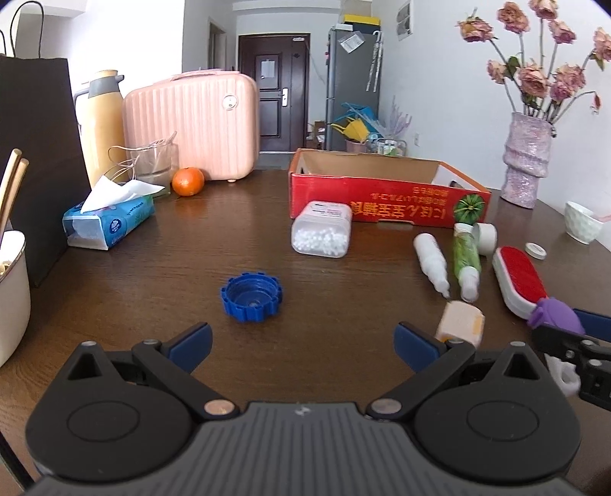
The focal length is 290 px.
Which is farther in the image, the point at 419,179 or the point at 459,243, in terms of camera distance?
the point at 419,179

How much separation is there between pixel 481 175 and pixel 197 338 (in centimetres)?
132.6

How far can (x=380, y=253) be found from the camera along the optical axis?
34.4cm

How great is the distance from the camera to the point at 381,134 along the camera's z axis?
2.190 meters

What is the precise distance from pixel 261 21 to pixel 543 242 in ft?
16.170

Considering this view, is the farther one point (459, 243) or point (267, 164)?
point (267, 164)

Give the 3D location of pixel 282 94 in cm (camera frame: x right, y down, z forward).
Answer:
(-35.8, -259.7, 412.8)

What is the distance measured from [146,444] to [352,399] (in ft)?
0.525

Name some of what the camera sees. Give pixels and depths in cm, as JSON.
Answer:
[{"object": "blue cap", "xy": [251, 297], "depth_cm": 25.7}]

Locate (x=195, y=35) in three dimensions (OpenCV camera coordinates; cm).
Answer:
(-115.1, -230.6, 219.3)

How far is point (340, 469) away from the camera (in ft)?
0.132

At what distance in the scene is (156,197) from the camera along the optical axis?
19.94 inches

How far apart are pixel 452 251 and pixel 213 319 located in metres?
0.313

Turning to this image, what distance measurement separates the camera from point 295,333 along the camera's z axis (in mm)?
228

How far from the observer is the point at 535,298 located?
22.1cm

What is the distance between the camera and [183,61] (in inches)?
82.32

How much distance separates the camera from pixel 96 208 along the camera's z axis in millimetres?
316

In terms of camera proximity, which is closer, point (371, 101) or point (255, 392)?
point (255, 392)
